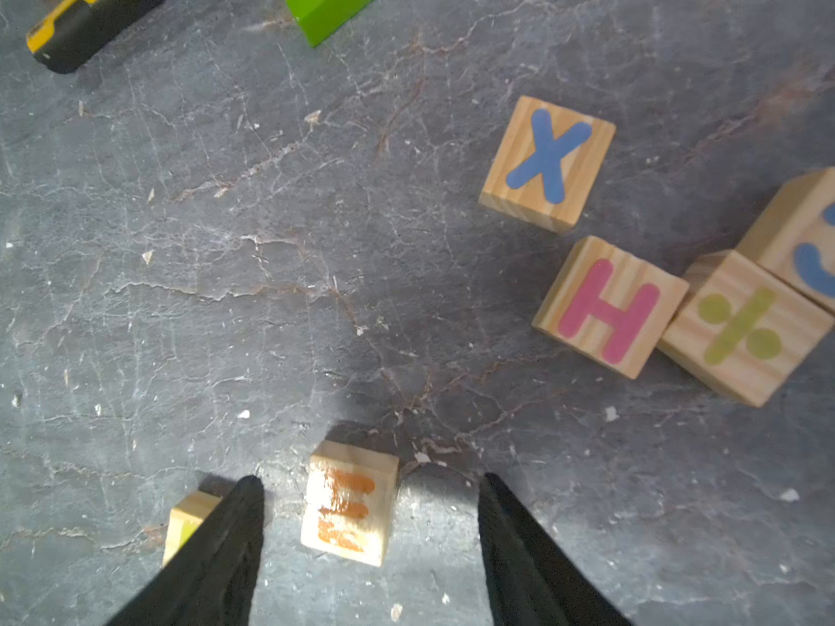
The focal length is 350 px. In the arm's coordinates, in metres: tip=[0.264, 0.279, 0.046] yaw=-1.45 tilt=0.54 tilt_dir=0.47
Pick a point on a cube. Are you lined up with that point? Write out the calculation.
Cube: pixel (743, 331)
Where the gripper would land: (389, 464)
Offset right in the image ≈ 0.101 m
Offset up in the image ≈ 0.044 m
Image right, in the arm's axes = (cos(yaw), sin(yaw)) = (cos(-1.45), sin(-1.45)) = (0.121, -0.993)
Image up, in the arm's axes = (-sin(yaw), cos(yaw)) = (0.993, 0.121)
Move = offset right × image right + offset up × image up = 0.101 × (0.121, -0.993) + 0.044 × (0.993, 0.121) = (0.056, -0.095) m
New position = tip + move = (0.264, 0.279) + (0.056, -0.095) = (0.320, 0.184) m
Length of the move = √(0.056² + (-0.095)²) = 0.110 m
Lined up (within 0.02 m)? 0.110 ≥ 0.02, so no
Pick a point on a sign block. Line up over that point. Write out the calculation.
Sign block: pixel (354, 474)
Where the gripper would land: (389, 464)
Offset right in the image ≈ -0.011 m
Offset up in the image ≈ -0.003 m
Image right, in the arm's axes = (cos(yaw), sin(yaw)) = (cos(-1.45), sin(-1.45)) = (0.121, -0.993)
Image up, in the arm's axes = (-sin(yaw), cos(yaw)) = (0.993, 0.121)
Move = offset right × image right + offset up × image up = -0.011 × (0.121, -0.993) + (-0.003) × (0.993, 0.121) = (-0.004, 0.011) m
New position = tip + move = (0.264, 0.279) + (-0.004, 0.011) = (0.260, 0.290) m
Length of the move = √((-0.004)² + 0.011²) = 0.012 m
Lined up before moving (within 0.02 m)? 0.012 < 0.02, so yes
